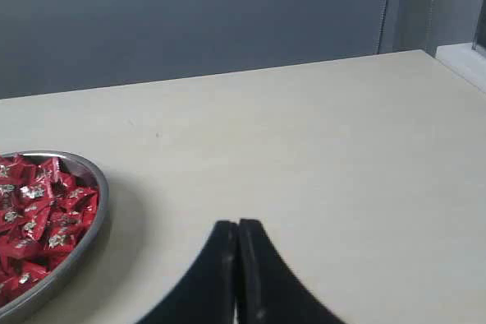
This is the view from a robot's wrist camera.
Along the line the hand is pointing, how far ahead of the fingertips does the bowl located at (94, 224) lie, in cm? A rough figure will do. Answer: About 20 centimetres
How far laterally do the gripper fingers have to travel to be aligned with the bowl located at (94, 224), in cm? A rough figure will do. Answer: Left by 12 centimetres
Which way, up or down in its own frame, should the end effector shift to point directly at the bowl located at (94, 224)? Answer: Down
